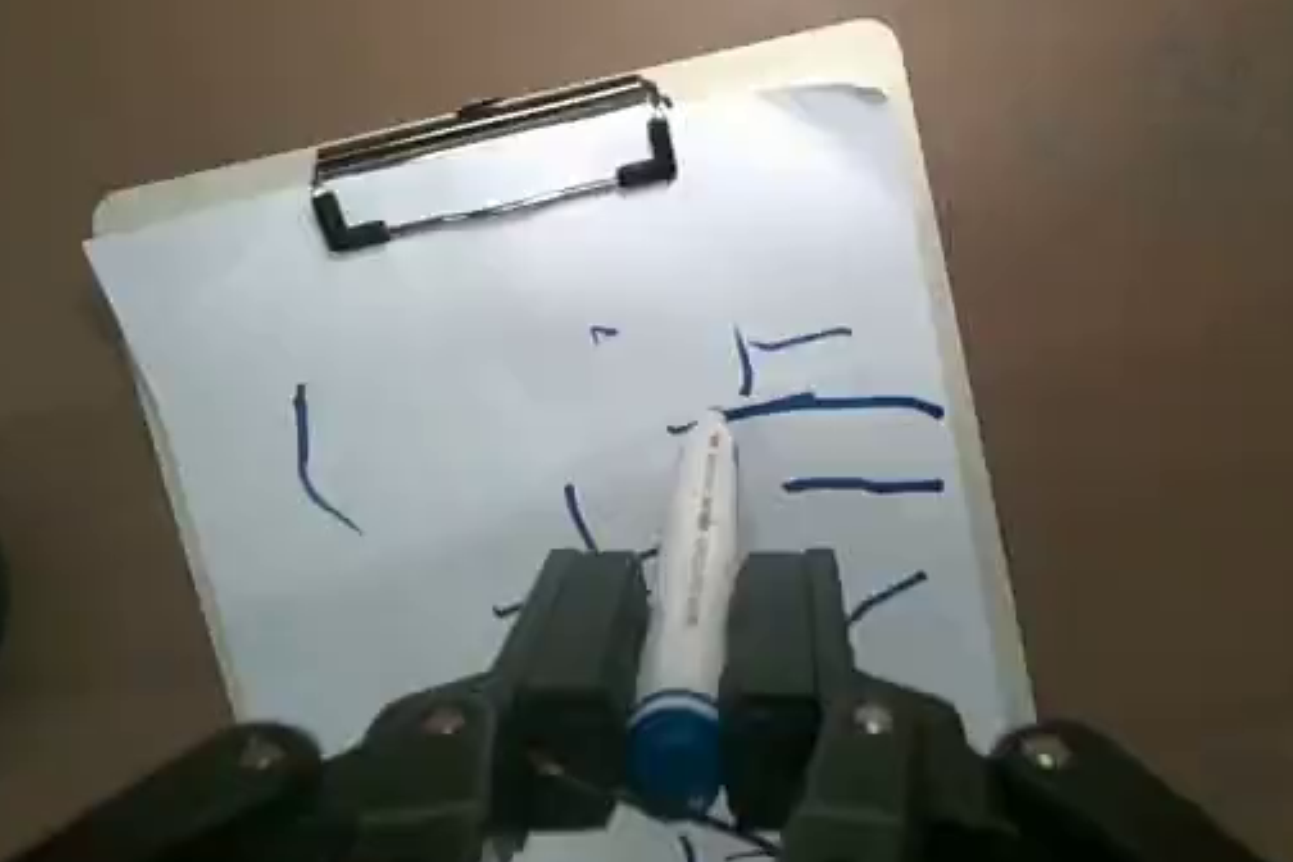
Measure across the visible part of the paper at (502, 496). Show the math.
True span ≈ 21.4 cm
Edges: (193, 564), (945, 400)
Apparent span = sqrt((945 - 193)^2 + (564 - 400)^2) = 770 px
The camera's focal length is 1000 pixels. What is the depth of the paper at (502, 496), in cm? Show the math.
Distance from the camera = focal length * true span / apparent span = 1000 * 21.4 / 770 = 27.8 cm
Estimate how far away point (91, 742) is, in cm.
28.3
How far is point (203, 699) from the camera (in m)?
0.281
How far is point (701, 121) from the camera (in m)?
0.260
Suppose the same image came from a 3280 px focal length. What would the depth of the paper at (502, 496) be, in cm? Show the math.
Distance from the camera = focal length * true span / apparent span = 3280 * 21.4 / 770 = 91.2 cm
